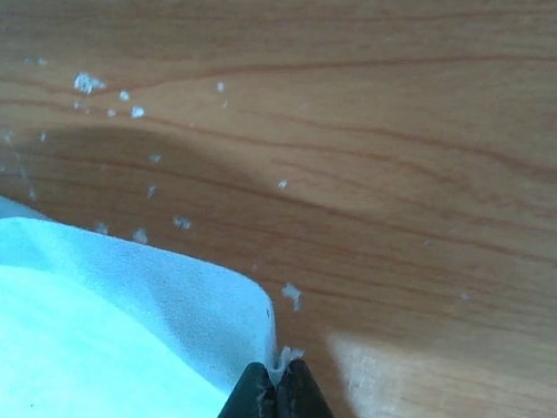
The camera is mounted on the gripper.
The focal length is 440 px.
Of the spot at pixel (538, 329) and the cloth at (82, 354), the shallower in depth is the spot at pixel (538, 329).
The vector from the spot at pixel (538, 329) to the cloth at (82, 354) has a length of 12.7 cm.
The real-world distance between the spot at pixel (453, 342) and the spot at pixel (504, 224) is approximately 3.1 cm.
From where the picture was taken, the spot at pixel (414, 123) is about 10.1 cm away.
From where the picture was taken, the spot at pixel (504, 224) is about 10.0 cm away.
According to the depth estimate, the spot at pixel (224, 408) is 7.0 cm from the camera.
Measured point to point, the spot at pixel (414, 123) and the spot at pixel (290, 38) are 3.5 cm apart.
